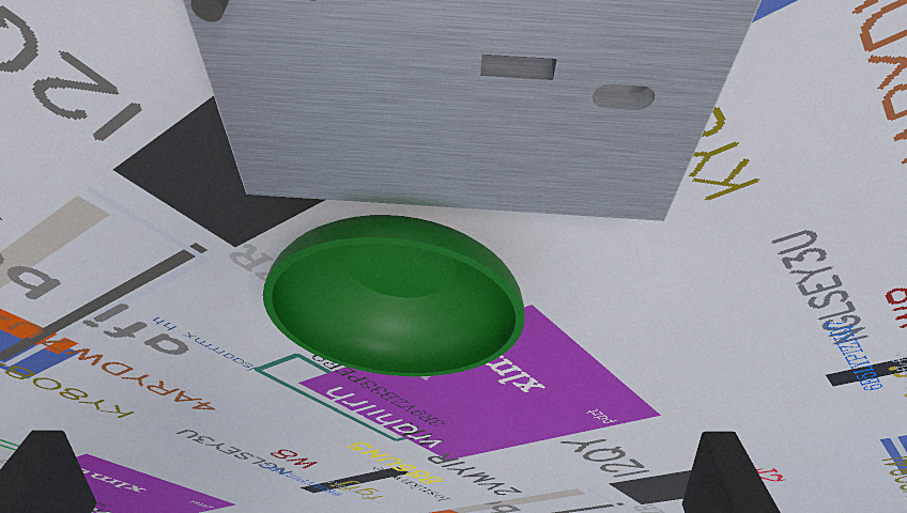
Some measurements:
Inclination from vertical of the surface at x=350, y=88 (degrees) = 90
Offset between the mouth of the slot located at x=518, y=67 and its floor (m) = 0.008
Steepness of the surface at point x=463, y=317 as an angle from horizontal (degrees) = 32
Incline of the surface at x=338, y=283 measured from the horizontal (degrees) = 22
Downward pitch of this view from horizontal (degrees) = 36
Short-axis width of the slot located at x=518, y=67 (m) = 0.006
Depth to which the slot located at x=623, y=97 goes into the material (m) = 0.006
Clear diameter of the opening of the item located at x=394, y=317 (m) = 0.080
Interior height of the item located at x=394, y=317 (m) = 0.021
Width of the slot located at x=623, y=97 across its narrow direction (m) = 0.007
